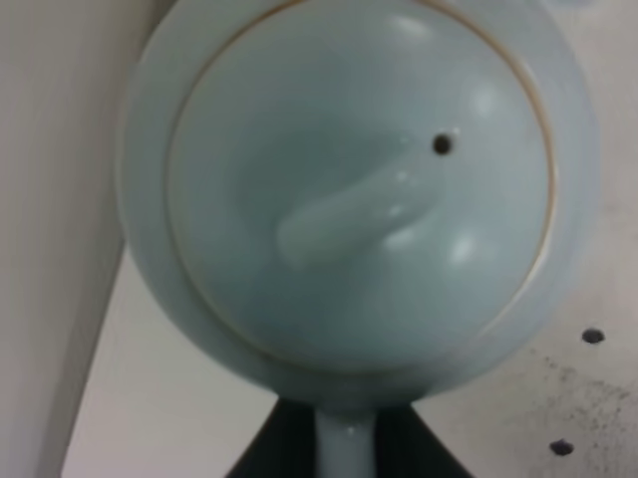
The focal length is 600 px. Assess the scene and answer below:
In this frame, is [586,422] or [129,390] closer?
[586,422]

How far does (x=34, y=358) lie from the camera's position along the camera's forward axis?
16.64 inches

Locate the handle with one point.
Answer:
[344, 448]

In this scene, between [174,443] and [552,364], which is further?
[174,443]

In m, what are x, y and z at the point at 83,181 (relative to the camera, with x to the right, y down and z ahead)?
(-0.155, -0.040, 0.393)

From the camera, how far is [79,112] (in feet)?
1.224

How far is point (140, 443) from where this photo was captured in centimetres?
41.2

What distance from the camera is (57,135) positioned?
0.370m

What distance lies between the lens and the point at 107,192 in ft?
1.309

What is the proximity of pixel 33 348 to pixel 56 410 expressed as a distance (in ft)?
0.165

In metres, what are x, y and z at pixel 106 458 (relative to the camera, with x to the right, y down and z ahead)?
(-0.151, 0.149, 0.423)

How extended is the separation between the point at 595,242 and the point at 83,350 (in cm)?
33.1

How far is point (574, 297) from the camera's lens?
1.003 ft

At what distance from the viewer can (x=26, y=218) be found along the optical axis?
1.227 feet

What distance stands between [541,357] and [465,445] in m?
0.066

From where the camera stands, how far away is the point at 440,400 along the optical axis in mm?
337

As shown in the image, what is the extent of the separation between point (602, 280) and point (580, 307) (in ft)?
0.056
